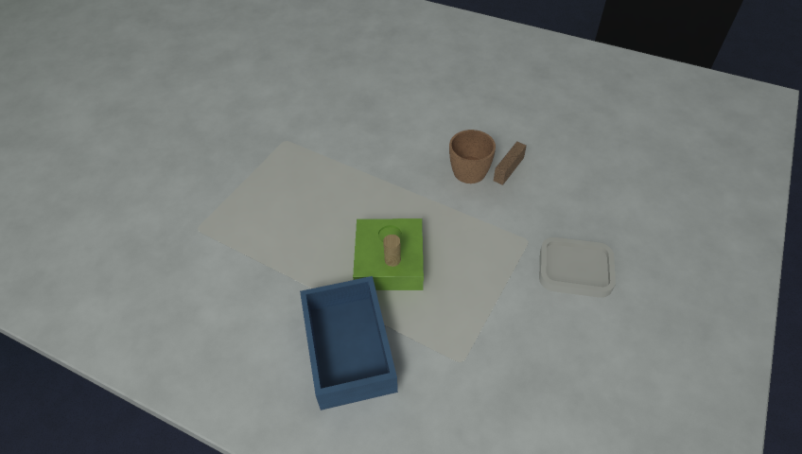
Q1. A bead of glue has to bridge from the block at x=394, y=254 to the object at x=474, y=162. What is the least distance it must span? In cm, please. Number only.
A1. 10.5

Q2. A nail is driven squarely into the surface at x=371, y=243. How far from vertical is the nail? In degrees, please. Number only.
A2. 0

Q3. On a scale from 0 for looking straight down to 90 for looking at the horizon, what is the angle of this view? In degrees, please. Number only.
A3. 38

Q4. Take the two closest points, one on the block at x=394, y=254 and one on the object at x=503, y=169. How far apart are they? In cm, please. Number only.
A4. 14.3

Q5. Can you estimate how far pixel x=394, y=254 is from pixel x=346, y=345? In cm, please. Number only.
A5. 12.3

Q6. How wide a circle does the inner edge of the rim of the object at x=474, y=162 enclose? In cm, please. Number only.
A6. 5.9

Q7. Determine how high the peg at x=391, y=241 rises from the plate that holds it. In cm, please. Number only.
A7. 3.9

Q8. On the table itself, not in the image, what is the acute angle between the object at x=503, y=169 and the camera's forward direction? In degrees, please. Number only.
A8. 36

